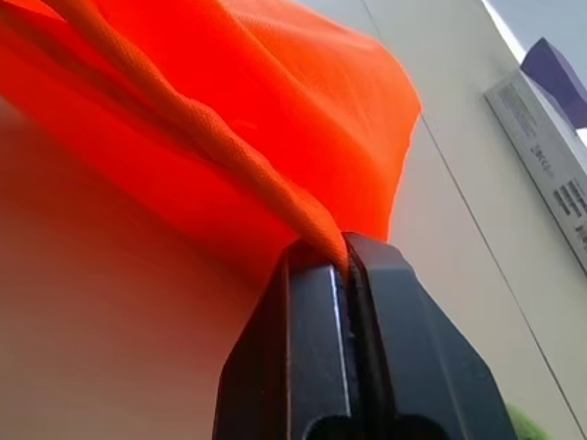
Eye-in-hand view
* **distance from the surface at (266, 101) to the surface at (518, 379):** 0.19 metres
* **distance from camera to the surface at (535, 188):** 0.46 metres
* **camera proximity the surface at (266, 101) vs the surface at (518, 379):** The surface at (266, 101)
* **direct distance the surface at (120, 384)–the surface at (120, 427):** 0.01 metres
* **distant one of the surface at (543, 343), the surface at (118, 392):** The surface at (543, 343)
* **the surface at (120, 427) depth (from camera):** 0.11 metres
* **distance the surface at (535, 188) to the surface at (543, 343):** 0.20 metres
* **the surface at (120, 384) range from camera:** 0.11 metres
